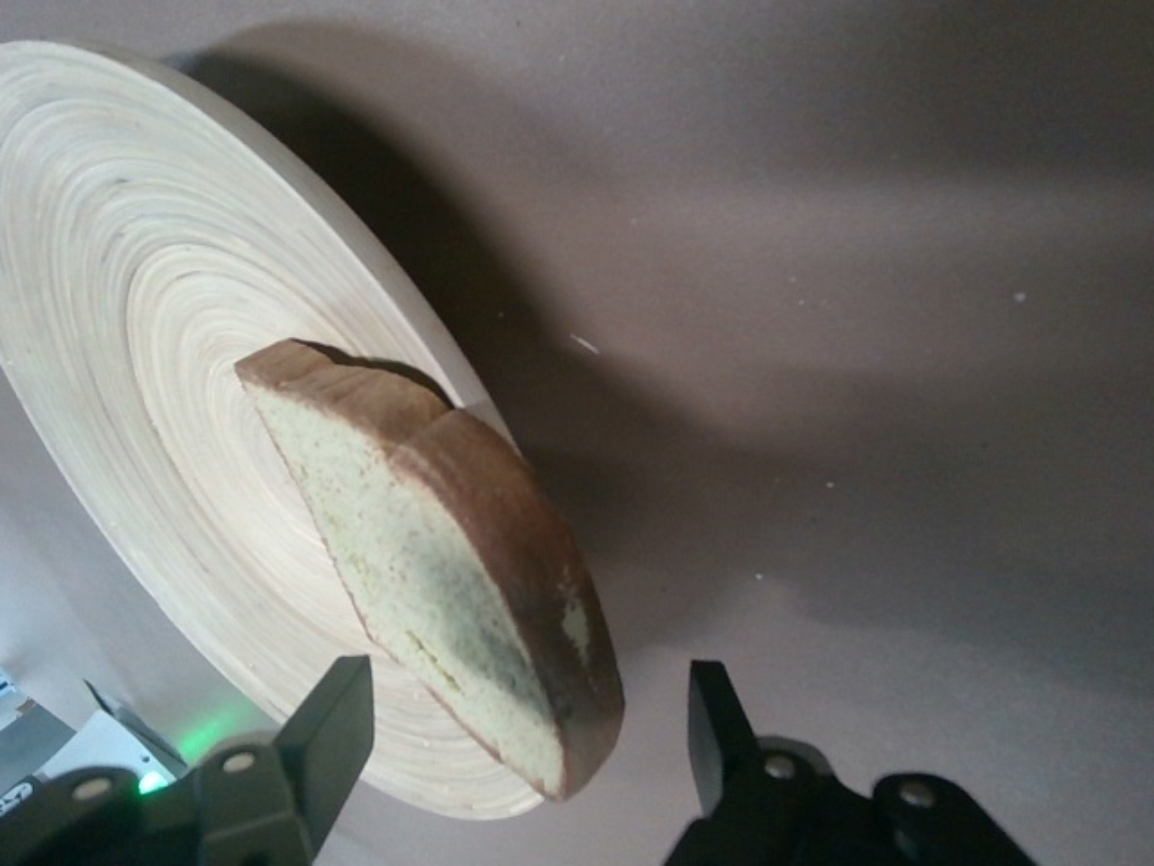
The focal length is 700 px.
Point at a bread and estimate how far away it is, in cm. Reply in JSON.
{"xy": [455, 554], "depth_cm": 14.3}
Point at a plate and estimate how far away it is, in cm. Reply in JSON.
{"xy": [170, 242], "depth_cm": 23.2}
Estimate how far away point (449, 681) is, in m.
0.189
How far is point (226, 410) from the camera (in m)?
0.284
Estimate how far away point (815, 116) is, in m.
0.130
